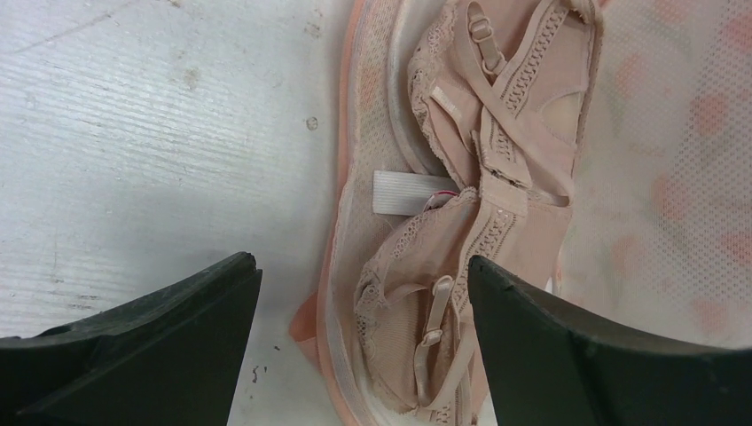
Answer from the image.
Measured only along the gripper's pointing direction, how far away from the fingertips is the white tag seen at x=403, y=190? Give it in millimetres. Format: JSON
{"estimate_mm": 51}
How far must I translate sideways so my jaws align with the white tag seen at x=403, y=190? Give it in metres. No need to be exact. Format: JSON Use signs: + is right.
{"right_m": 0.02}
